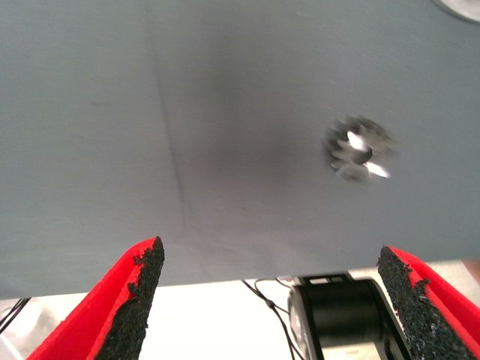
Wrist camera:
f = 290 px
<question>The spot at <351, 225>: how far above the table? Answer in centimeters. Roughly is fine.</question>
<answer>0 centimeters</answer>
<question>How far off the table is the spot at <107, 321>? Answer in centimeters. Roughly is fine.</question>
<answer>15 centimeters</answer>
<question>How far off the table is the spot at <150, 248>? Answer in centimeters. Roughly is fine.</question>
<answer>12 centimeters</answer>
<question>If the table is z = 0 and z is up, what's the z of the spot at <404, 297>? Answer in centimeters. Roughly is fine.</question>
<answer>14 centimeters</answer>
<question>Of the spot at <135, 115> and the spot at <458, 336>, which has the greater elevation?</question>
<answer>The spot at <458, 336></answer>
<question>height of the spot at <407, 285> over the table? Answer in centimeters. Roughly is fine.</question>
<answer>14 centimeters</answer>
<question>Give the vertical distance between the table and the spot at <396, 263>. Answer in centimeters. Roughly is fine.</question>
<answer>13 centimeters</answer>
